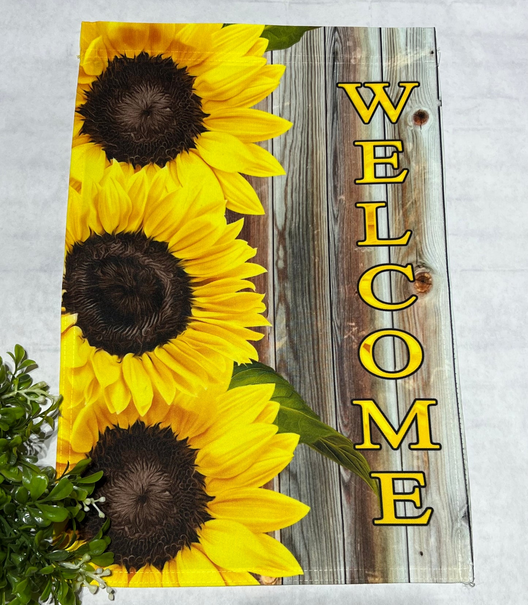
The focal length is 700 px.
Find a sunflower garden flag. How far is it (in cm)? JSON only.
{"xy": [264, 306], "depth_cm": 56.6}
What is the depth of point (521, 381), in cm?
56.8
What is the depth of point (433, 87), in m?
0.60
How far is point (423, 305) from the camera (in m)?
0.57
